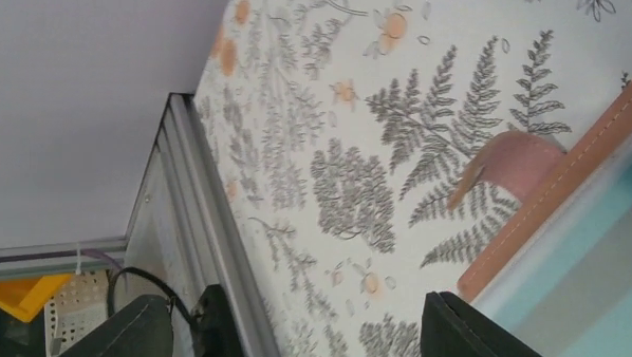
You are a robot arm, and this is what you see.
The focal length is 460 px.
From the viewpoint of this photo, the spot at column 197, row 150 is 41.5 centimeters away.
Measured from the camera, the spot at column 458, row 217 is 18.2 centimeters away.
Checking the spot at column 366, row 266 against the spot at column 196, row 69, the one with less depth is the spot at column 366, row 266.
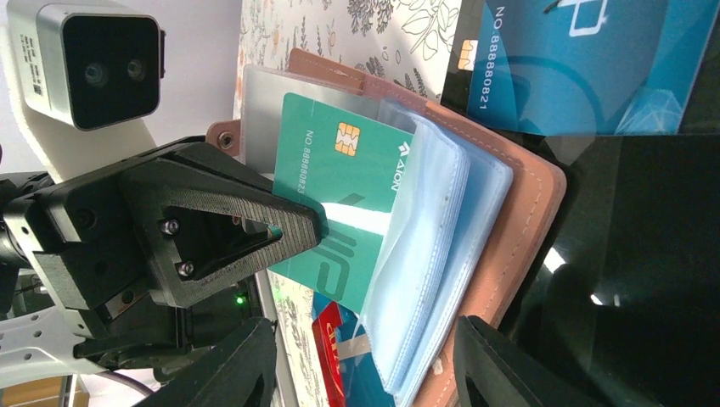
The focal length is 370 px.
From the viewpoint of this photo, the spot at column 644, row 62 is 6.8 centimeters away.
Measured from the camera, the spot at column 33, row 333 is 31.8 centimeters away.
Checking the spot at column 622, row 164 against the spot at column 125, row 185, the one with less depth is the spot at column 622, row 164.
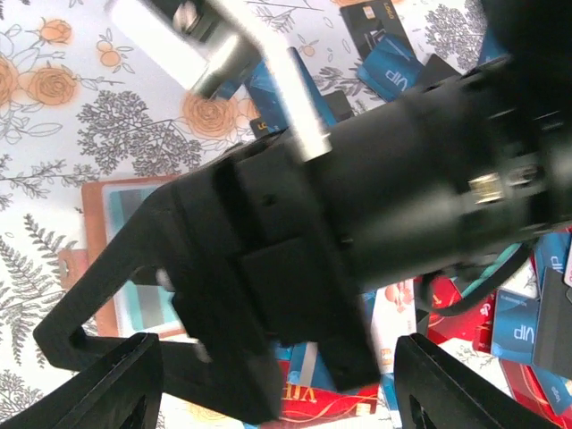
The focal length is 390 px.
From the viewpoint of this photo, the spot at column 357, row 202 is 10.3 centimeters away.
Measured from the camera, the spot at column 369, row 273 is 11.0 centimeters away.
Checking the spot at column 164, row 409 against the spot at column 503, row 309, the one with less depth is the spot at column 164, row 409.
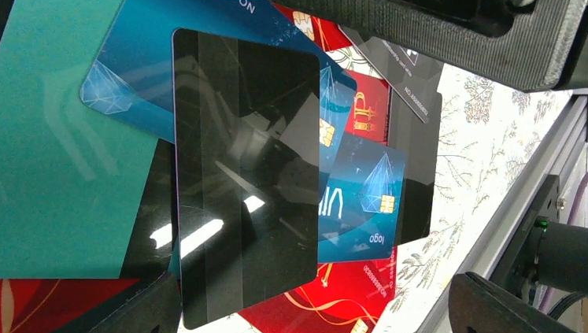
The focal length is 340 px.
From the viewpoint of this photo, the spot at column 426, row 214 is 19.6 centimeters away.
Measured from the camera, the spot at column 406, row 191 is 17.9 centimeters away.
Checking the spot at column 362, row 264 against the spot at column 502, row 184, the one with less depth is the spot at column 362, row 264.
